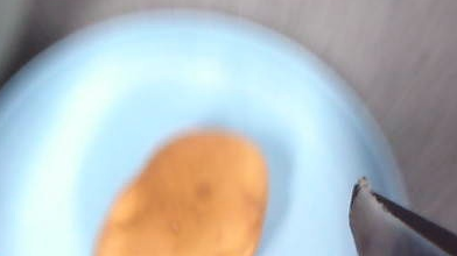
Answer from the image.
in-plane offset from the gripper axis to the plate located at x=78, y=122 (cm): left: 4.5; down: 3.6
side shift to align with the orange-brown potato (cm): right: 0.5
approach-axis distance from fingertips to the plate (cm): 12.8
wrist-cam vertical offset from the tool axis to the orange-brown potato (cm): down: 4.4
